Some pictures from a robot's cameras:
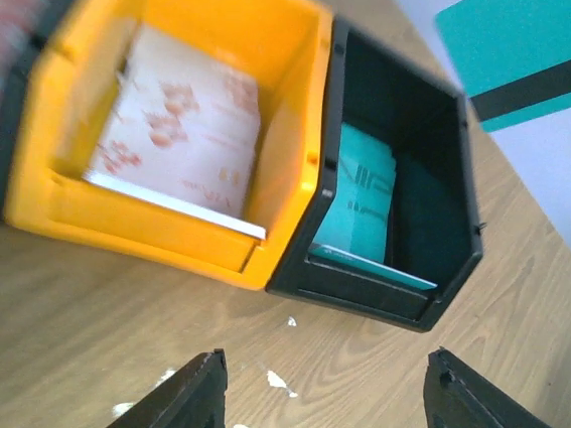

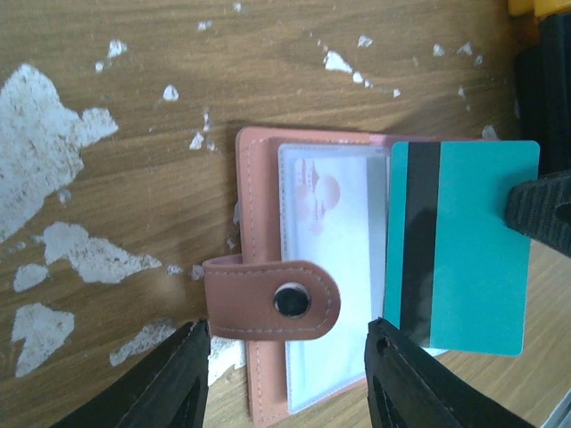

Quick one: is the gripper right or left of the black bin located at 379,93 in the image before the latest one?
left

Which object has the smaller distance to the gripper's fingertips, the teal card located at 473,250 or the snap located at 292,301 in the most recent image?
the snap

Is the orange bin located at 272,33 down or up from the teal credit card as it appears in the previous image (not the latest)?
up

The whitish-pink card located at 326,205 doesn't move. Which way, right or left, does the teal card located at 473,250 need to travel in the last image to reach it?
left

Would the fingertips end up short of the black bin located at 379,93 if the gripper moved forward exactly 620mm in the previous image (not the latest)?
no

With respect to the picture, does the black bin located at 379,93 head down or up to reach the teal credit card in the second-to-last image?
down

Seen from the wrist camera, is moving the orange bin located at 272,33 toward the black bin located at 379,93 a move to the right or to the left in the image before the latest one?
right

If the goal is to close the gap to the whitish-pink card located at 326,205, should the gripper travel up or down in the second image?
up

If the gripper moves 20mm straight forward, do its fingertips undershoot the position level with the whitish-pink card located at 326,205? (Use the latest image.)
yes

